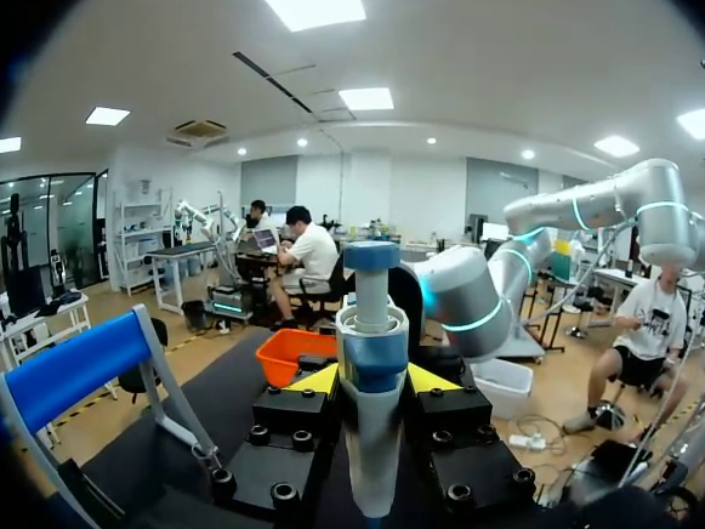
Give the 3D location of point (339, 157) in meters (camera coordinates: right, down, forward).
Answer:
(-0.319, -2.373, 5.355)

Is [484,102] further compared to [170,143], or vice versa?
[170,143]

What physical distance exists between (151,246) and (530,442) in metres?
5.47

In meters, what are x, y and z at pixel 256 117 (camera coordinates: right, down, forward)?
(-1.449, -2.173, 3.175)

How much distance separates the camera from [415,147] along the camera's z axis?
4510 mm

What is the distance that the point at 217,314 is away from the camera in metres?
2.61

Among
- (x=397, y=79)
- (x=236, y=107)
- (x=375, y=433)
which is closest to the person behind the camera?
(x=375, y=433)

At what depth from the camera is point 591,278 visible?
8.536 ft

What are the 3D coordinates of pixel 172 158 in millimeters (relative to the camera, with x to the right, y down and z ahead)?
(-3605, -2104, 3886)

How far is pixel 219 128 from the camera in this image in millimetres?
3331

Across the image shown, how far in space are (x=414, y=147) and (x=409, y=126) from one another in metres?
1.20

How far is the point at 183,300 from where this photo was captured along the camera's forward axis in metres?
3.05

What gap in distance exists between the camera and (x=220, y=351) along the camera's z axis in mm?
1973

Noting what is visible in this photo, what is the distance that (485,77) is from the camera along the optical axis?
1778 mm

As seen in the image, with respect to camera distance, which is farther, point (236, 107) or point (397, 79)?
point (236, 107)

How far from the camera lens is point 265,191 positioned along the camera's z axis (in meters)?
5.83

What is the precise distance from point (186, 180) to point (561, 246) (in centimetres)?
738.0

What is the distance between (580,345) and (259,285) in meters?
3.69

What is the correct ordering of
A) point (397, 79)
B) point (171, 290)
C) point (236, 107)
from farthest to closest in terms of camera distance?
1. point (171, 290)
2. point (236, 107)
3. point (397, 79)

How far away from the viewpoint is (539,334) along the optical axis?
224.0 cm

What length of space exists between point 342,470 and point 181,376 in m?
1.83

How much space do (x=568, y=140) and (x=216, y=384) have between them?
466.9 centimetres

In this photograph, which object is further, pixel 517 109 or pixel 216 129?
pixel 216 129
